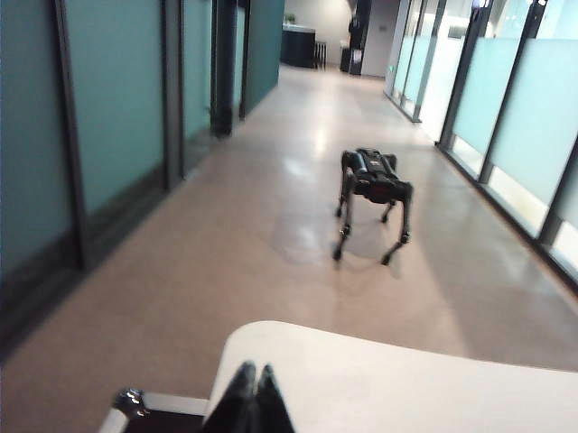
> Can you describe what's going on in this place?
This is a long indoor corridor with a smooth brownish floor and frosted glass panels in dark frames along both sides. A black four-legged robot stands in the corridor, and a white surface with a rounded corner is in the foreground. Some dark furniture can be seen at the far end.
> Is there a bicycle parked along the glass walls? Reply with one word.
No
> Pick the farther one: the spot at pixel (254, 211) or the robot dog at (372, 195).
The spot at pixel (254, 211).
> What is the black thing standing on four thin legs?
It is a four-legged robot, often called a robot dog.
